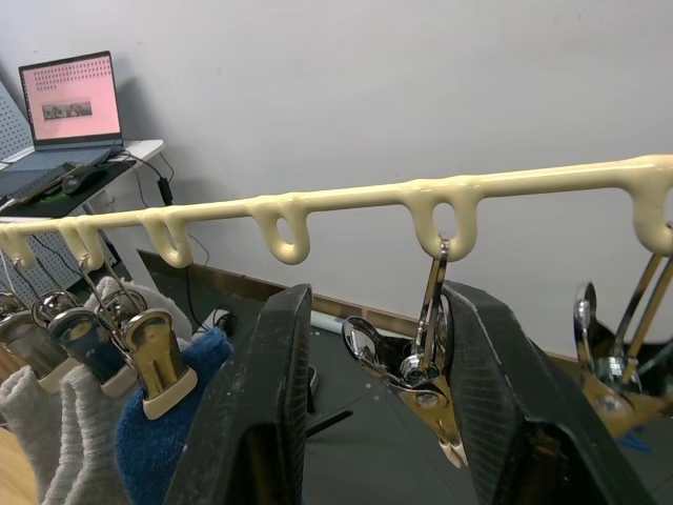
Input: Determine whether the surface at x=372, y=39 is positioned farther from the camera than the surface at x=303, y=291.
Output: Yes.
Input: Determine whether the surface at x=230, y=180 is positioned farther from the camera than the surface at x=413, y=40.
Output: Yes.
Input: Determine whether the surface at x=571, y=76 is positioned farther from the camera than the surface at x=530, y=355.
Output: Yes.
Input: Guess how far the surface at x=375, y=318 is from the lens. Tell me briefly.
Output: About 113.8 cm from the camera.
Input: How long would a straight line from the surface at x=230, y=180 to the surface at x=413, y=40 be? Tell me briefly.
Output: 59.2 cm
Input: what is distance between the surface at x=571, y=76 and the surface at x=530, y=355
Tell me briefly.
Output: ~70.3 cm
